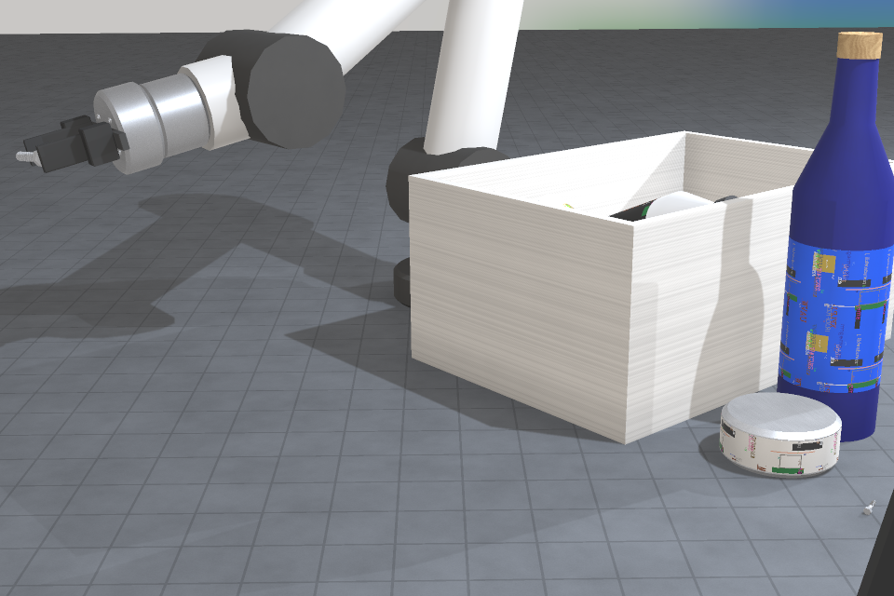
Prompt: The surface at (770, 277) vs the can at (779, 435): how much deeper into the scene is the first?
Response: 6 in

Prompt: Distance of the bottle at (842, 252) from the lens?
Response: 33 in

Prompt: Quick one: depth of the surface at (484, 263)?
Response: 38 in

